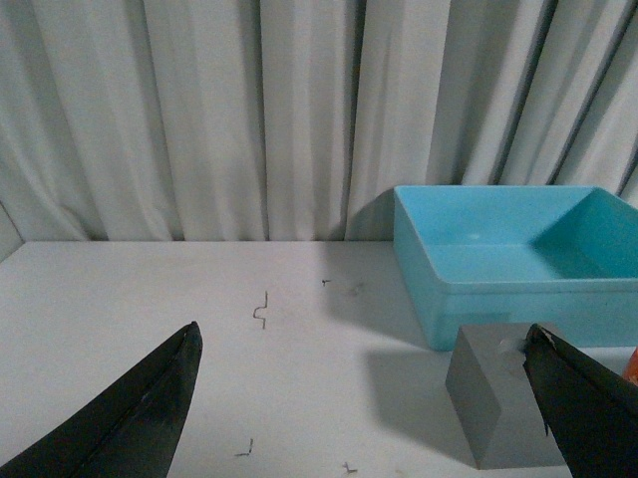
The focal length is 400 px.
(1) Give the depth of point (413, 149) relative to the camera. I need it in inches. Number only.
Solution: 21.5
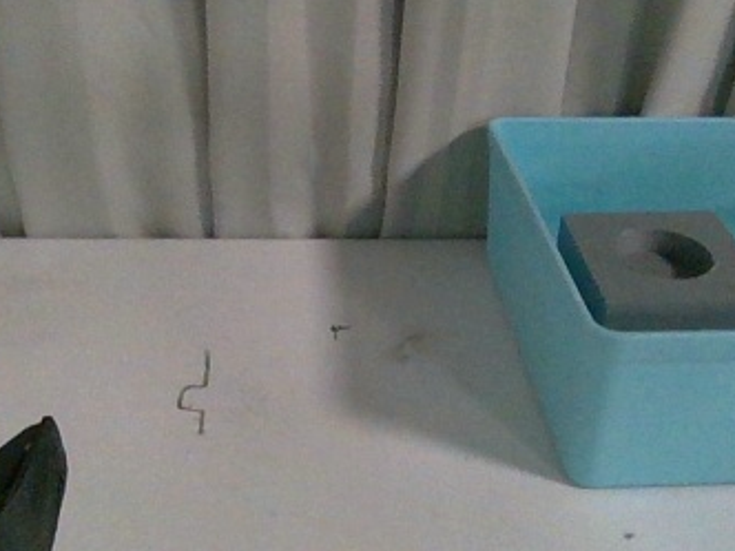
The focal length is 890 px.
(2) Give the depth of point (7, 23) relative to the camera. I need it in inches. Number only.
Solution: 20.3
